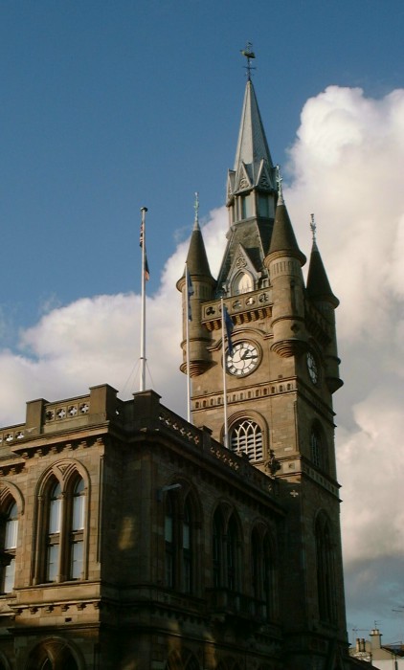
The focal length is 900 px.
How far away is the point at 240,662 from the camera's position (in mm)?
38375

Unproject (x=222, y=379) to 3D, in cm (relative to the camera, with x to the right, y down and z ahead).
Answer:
(118, 254, 5141)

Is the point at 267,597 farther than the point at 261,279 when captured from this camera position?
No

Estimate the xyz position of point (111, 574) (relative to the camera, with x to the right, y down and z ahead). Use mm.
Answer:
(-3226, 8552, 32094)

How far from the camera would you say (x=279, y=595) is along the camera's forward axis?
44.5 metres

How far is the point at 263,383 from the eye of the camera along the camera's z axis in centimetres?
4984

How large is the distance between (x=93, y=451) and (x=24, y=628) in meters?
6.64

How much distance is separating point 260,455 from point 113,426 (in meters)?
17.1

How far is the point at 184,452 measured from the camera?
1422 inches

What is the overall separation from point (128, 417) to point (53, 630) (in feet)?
26.7

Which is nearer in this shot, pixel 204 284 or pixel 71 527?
pixel 71 527

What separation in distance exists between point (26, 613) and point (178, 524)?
6723 mm

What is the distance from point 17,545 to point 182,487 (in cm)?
678

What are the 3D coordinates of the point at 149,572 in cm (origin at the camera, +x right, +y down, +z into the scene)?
(-187, 851, 3219)

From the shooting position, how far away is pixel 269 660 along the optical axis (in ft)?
137

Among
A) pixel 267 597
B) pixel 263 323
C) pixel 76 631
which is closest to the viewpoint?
pixel 76 631

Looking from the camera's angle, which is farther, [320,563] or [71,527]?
[320,563]

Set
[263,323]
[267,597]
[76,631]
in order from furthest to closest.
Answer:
1. [263,323]
2. [267,597]
3. [76,631]

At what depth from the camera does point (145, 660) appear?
3116 cm

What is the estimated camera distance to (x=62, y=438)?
111 ft

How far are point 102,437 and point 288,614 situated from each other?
1699 centimetres

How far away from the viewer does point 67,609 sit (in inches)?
1234

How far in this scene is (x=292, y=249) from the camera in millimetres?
51625
